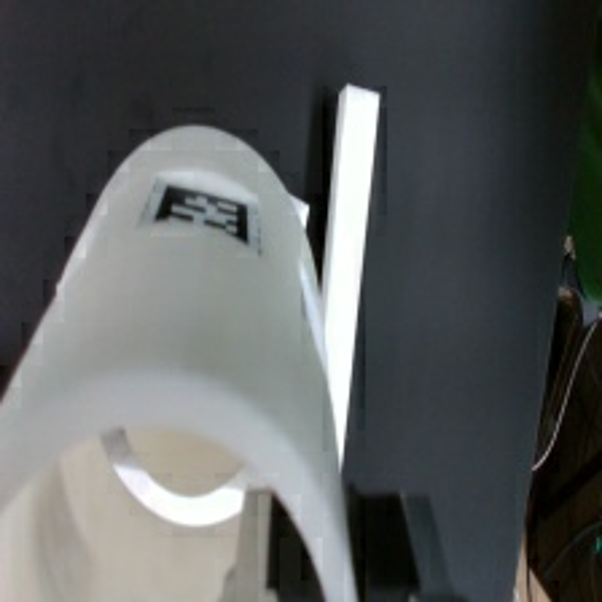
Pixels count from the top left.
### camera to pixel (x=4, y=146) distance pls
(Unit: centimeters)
27.0 cm

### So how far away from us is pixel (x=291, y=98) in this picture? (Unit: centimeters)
28.2 cm

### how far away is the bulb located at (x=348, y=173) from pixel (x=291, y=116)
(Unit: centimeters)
not in view

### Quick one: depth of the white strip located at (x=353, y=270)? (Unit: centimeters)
26.4 cm

